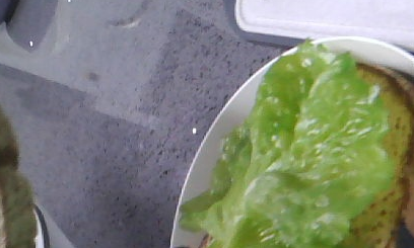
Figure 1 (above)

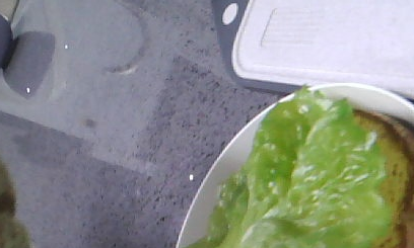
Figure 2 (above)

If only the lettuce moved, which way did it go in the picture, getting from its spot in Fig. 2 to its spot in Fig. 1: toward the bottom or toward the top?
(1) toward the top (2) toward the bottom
(1)
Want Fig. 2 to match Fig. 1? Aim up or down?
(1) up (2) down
(2)
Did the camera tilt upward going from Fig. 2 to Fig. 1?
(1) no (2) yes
(1)
